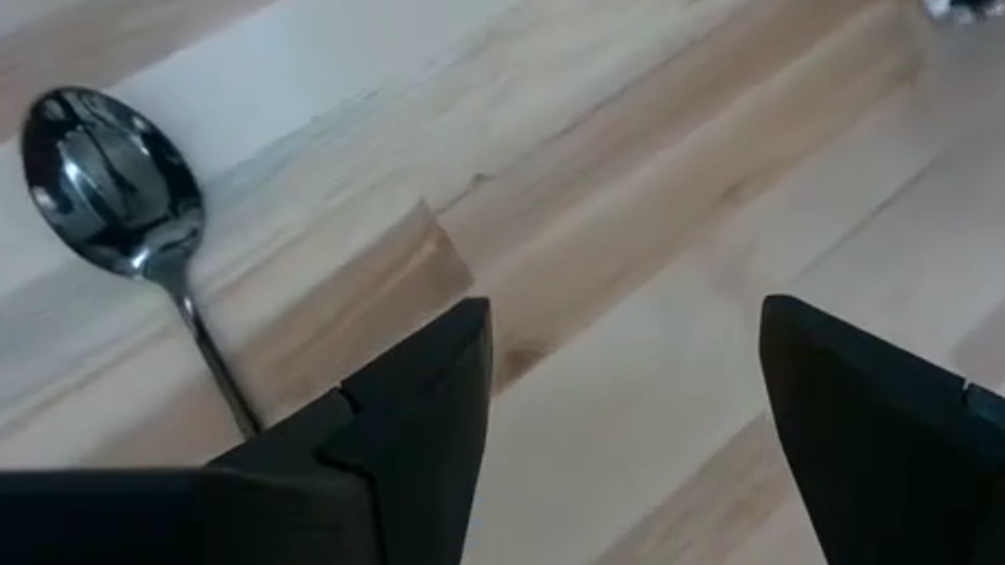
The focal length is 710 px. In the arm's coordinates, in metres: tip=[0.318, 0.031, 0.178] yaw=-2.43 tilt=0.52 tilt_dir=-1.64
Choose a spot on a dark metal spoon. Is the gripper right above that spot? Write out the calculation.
Dark metal spoon: pixel (114, 191)
Where the gripper would land: (415, 261)
Gap right in the image ≈ -0.099 m
Gap up in the image ≈ 0.026 m
Image right, in the arm's axes = (cos(yaw), sin(yaw)) = (cos(-2.43), sin(-2.43)) = (-0.757, -0.653)
Image up, in the arm's axes = (-sin(yaw), cos(yaw)) = (0.653, -0.757)
Move = gap right · image right + gap up · image up = -0.099 · (-0.757, -0.653) + 0.026 · (0.653, -0.757) = (0.092, 0.045) m
Target = tip + move = (0.318, 0.031) + (0.092, 0.045) = (0.410, 0.076) m
Length of the move = √(0.092² + 0.045²) = 0.102 m
Lined up (within 0.02 m)? 0.102 ≥ 0.02, so no
